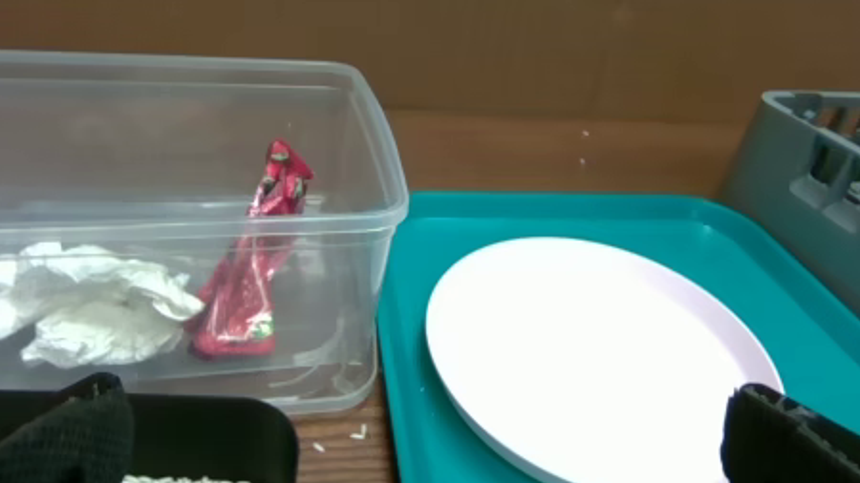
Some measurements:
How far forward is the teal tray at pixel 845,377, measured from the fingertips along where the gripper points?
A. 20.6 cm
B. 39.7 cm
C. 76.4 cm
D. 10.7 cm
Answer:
A
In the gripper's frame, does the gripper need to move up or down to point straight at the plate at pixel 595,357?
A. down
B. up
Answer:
A
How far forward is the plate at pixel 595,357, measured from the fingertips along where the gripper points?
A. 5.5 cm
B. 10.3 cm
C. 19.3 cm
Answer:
C
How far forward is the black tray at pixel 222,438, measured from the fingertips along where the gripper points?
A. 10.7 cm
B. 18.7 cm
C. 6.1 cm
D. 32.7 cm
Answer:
A
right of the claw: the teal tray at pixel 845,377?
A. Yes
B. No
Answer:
A
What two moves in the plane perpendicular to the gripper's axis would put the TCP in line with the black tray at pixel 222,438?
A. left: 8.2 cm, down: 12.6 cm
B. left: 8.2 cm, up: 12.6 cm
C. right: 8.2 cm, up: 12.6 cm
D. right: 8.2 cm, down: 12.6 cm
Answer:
A
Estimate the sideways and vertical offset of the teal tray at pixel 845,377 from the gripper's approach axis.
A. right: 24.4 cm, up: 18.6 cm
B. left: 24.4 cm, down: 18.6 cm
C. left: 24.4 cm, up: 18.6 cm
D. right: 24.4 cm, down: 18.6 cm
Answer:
D
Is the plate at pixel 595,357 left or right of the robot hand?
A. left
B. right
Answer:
B
